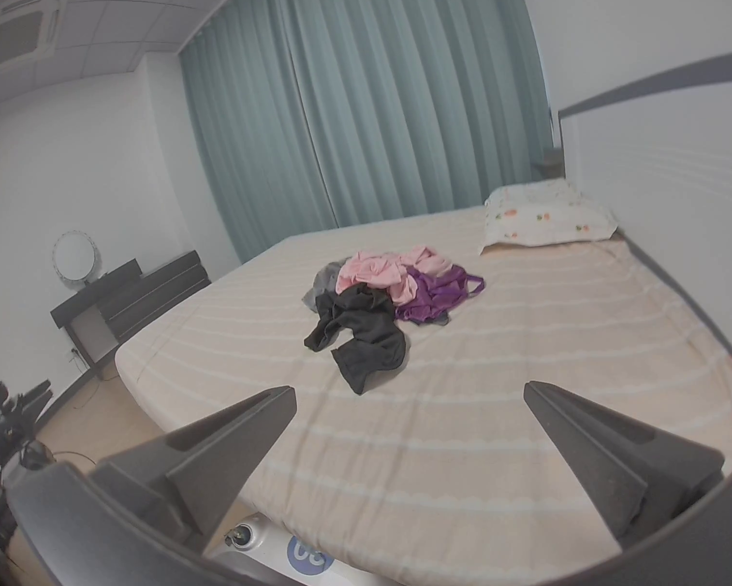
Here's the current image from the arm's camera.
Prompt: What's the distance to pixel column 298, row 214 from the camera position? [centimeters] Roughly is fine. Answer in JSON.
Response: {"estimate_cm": 224}

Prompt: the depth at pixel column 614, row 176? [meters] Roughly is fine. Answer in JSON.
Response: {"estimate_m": 0.47}

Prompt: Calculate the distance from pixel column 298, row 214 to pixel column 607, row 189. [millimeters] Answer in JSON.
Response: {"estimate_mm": 2244}

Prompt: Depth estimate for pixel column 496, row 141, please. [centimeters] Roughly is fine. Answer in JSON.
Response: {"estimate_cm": 128}

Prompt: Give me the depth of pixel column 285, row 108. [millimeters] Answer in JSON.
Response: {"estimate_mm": 1716}

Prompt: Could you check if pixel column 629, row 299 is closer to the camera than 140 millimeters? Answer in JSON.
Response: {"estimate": false}

